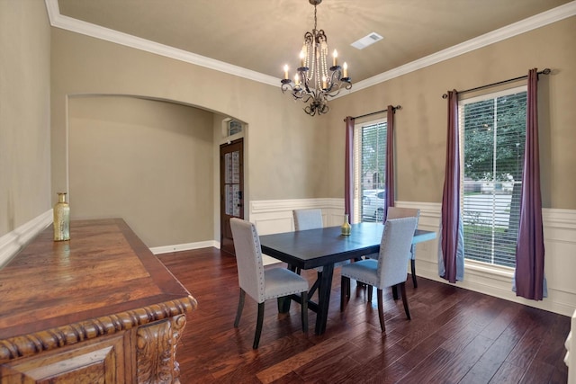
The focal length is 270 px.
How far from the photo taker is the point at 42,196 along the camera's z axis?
2230 millimetres

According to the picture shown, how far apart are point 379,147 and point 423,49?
1479 millimetres

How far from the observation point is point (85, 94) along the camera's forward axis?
309cm

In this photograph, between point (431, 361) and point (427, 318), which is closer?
point (431, 361)

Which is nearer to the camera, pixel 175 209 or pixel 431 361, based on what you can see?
pixel 431 361

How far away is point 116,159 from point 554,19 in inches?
245

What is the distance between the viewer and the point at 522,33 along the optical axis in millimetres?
3002

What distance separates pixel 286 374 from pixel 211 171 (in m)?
4.64

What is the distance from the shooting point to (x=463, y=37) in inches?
129

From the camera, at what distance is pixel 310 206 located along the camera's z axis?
516 centimetres

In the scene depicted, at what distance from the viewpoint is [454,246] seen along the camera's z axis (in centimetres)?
341

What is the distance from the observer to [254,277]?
2.21 meters

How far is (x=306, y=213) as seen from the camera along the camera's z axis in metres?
3.58

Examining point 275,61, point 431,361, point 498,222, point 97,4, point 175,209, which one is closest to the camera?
point 431,361

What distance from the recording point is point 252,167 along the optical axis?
4.38 metres

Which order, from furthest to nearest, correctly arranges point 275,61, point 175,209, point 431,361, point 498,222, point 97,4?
point 175,209 > point 275,61 > point 498,222 > point 97,4 > point 431,361

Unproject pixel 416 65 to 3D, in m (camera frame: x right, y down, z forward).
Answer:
(1.82, -1.80, 3.88)

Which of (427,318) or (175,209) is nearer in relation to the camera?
(427,318)

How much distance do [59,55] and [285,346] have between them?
12.1 feet

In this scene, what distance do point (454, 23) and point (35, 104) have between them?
3988mm

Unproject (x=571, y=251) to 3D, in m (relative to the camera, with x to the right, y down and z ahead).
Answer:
(2.83, 0.59, 2.73)

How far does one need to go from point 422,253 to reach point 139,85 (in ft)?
14.4

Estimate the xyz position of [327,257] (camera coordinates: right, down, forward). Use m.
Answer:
(0.31, 0.53, 2.19)
